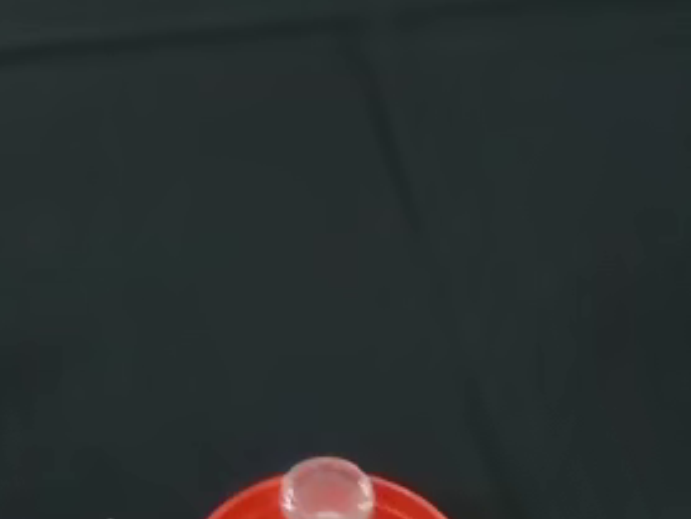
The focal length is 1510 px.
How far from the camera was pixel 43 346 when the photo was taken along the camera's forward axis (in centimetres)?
60.0

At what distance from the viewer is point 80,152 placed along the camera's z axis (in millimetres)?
686

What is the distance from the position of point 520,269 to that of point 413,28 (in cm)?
17.4

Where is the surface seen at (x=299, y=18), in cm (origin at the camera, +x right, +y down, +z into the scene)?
(-2.3, -12.2, 76.4)

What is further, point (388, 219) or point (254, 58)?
point (254, 58)

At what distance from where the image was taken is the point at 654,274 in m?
0.641

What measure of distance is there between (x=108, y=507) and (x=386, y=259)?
167mm

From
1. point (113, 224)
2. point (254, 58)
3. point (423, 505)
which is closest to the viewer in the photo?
point (423, 505)

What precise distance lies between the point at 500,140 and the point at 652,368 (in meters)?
0.144

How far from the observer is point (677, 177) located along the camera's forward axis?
685mm

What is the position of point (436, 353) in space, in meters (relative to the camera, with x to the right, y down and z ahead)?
(0.035, 0.037, 0.605)

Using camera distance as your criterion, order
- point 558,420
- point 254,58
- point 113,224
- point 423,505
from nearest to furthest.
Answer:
point 423,505 → point 558,420 → point 113,224 → point 254,58

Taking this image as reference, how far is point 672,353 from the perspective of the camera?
0.610 m

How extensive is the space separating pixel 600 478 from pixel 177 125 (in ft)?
0.852

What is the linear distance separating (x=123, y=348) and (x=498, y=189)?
0.185m

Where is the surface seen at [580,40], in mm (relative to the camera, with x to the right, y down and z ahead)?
(114, -108, 755)

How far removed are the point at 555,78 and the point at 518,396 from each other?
0.202m

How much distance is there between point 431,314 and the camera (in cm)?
62.1

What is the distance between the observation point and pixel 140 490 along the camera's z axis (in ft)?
1.812

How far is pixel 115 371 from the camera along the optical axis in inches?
23.31

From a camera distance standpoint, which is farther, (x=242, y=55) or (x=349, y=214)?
(x=242, y=55)

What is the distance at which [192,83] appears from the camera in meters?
0.725
